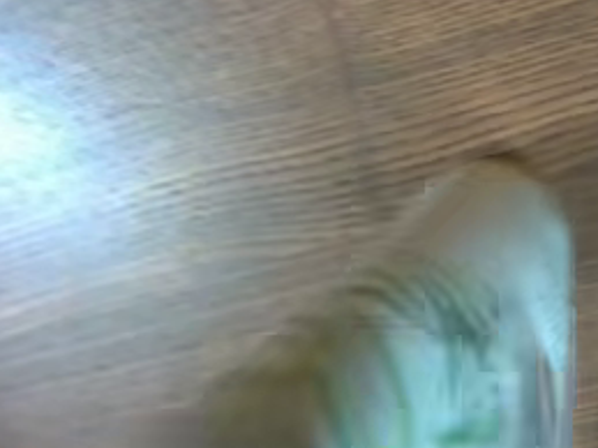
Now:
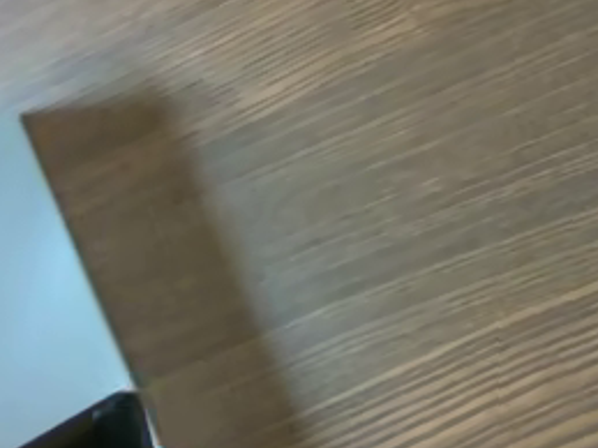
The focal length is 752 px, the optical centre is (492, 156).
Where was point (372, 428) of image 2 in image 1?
out of view
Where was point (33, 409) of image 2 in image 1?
out of view
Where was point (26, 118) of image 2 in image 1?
out of view
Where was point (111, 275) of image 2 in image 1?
out of view
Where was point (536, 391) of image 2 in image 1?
out of view
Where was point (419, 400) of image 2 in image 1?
out of view
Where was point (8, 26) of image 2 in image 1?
out of view
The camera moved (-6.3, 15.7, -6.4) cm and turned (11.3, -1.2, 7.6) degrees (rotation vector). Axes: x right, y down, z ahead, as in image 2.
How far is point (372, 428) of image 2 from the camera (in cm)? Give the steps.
In image 1: out of view, so can't triangulate
Estimated depth ≈ 30.5 cm
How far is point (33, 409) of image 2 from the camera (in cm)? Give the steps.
In image 1: out of view, so can't triangulate
Estimated depth ≈ 25.2 cm
